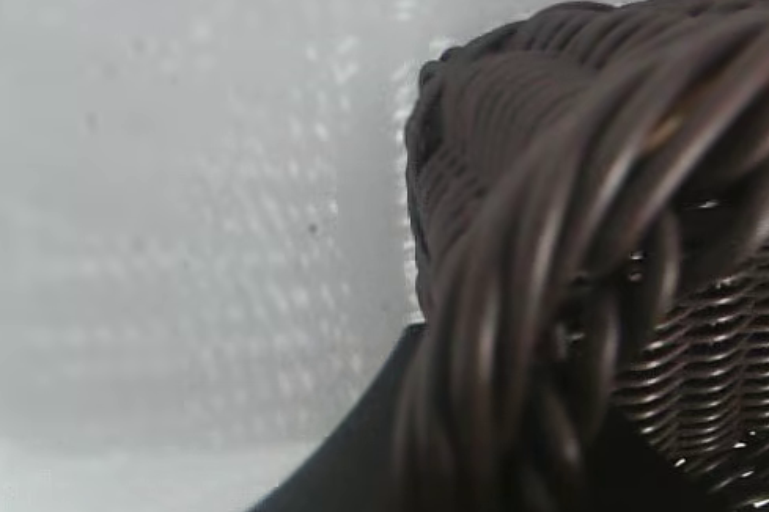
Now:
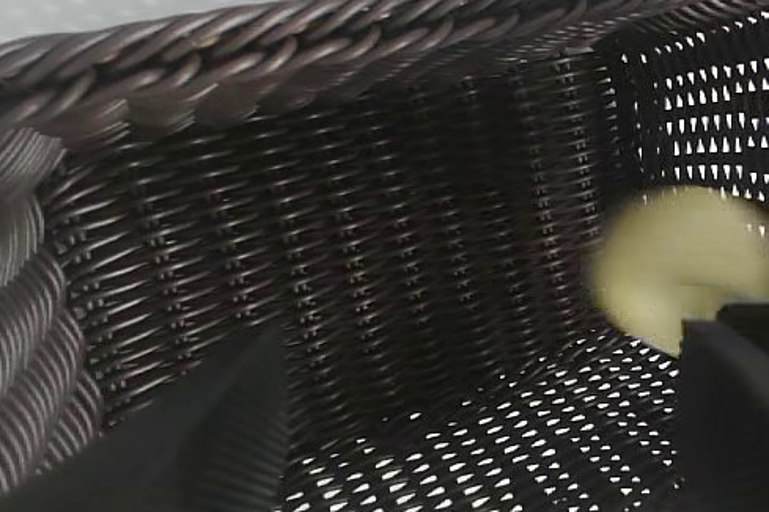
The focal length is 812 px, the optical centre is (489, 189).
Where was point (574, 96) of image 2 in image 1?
out of view
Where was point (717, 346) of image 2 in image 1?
on the gripper
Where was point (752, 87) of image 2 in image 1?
out of view
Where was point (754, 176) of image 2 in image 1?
out of view
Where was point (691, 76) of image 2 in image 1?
out of view
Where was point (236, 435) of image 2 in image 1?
on the gripper
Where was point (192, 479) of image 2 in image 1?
on the gripper
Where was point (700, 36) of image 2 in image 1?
out of view
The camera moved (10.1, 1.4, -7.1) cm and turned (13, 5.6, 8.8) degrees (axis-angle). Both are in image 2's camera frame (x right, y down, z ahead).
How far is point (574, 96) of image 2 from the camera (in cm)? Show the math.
In image 1: out of view, so can't triangulate
Depth ≈ 31.7 cm
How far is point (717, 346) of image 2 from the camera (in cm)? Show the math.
In image 1: it moves with the camera, so can't triangulate
Depth ≈ 11.0 cm
